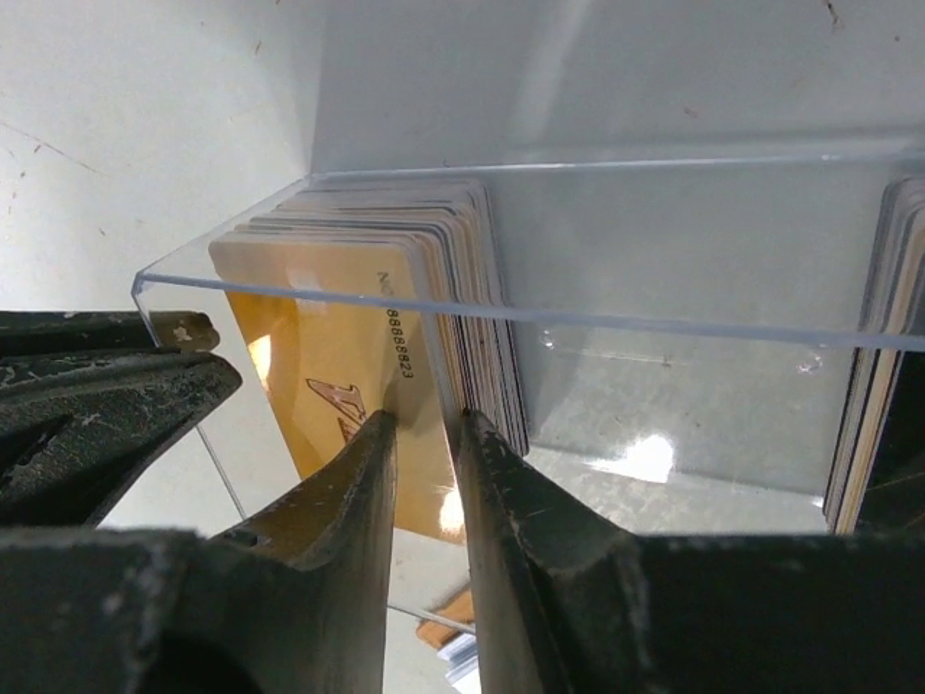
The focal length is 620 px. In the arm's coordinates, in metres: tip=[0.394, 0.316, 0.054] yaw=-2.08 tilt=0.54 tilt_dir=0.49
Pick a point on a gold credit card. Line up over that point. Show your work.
Gold credit card: pixel (337, 353)
Spot straight below the gripper: (427, 421)
Gap right in the picture ≈ -0.018 m
Gap up in the picture ≈ 0.018 m
Picture right, in the arm's axes = (cos(yaw), sin(yaw)) = (cos(-2.08), sin(-2.08)) = (-0.487, -0.873)
Picture up, in the arm's axes = (-sin(yaw), cos(yaw)) = (0.873, -0.487)
Move = gap right * picture right + gap up * picture up = -0.018 * (-0.487, -0.873) + 0.018 * (0.873, -0.487) = (0.024, 0.007) m
New position = tip + move = (0.394, 0.316) + (0.024, 0.007) = (0.418, 0.323) m
Distance to move = sqrt(0.024^2 + 0.007^2) = 0.025 m
Lined up before moving (within 0.02 m)? 0.025 >= 0.02, so no
